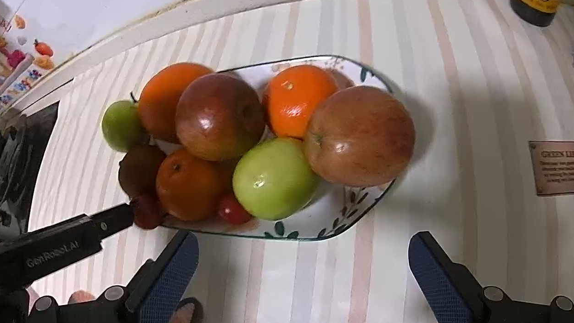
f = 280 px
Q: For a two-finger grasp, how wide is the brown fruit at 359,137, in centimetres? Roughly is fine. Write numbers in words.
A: Six centimetres
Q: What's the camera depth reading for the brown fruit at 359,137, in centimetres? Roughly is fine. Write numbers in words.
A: Fifteen centimetres
